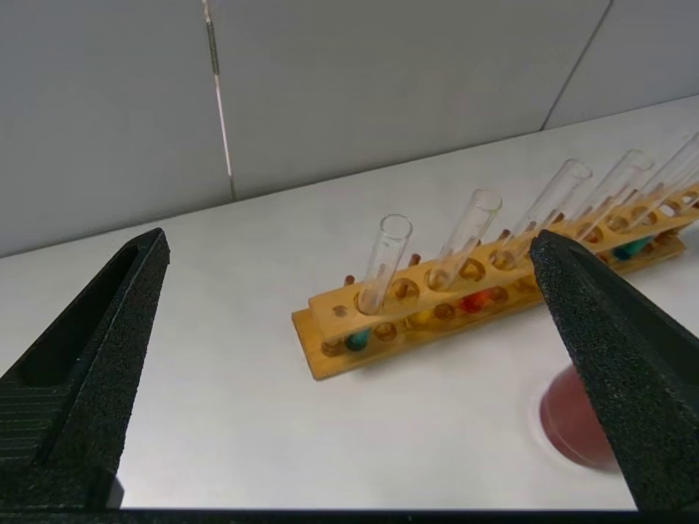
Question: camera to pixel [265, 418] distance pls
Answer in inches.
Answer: Somewhere near 15.1 inches.

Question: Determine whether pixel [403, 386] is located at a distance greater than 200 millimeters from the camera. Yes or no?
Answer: yes

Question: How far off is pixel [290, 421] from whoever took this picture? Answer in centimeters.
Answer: Somewhere near 38.4 centimeters.

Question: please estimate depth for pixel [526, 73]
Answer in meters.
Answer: It's 0.536 meters away.

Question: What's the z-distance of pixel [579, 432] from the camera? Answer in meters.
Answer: It's roughly 0.356 meters from the lens.

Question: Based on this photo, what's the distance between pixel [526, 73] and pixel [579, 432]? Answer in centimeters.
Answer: Just about 38.1 centimeters.

